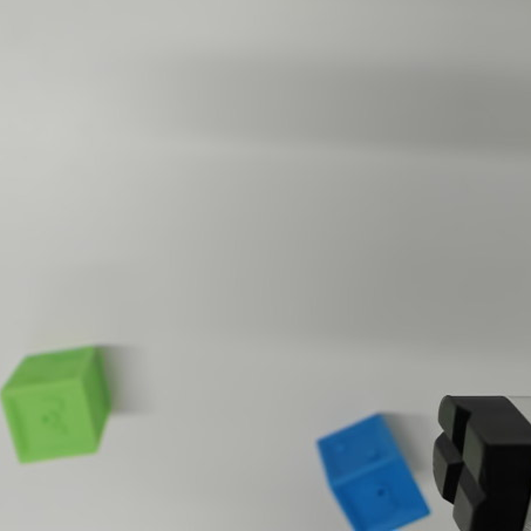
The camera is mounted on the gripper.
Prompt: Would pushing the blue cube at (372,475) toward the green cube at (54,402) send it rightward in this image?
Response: No

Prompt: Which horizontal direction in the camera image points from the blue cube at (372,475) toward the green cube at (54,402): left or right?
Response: Left

